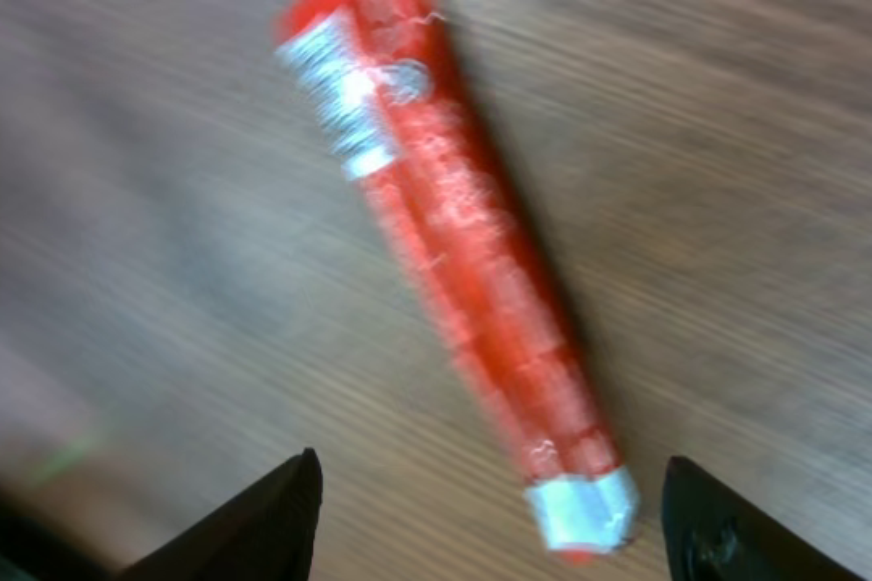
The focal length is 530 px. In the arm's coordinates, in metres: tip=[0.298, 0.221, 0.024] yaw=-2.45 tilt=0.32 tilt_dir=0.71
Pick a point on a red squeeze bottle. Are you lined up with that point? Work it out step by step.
Red squeeze bottle: at (364, 49)
Going straight down, the gripper lands at: (530, 391)
Offset right in the image ≈ -0.037 m
Offset up in the image ≈ 0.071 m
Image right, in the arm's axes = (cos(yaw), sin(yaw)) = (cos(-2.45), sin(-2.45)) = (-0.770, -0.638)
Image up, in the arm's axes = (-sin(yaw), cos(yaw)) = (0.638, -0.770)
Move = offset right × image right + offset up × image up = -0.037 × (-0.770, -0.638) + 0.071 × (0.638, -0.770) = (0.074, -0.031) m
Goal = tip + move = (0.298, 0.221) + (0.074, -0.031) = (0.372, 0.190) m
Length of the move = √(0.074² + (-0.031)²) = 0.080 m
Lined up (within 0.02 m)? 0.080 ≥ 0.02, so no
